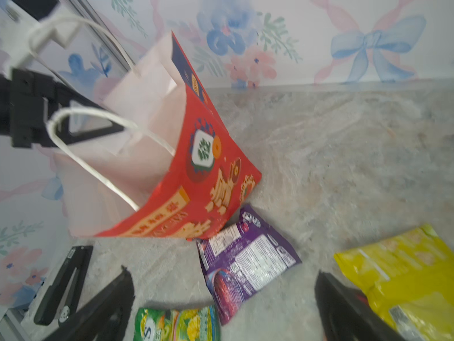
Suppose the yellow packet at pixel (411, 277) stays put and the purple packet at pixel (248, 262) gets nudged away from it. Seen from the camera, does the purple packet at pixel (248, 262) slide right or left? left
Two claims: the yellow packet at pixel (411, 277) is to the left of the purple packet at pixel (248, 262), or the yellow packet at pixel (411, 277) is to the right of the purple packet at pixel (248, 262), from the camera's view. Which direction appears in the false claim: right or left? left
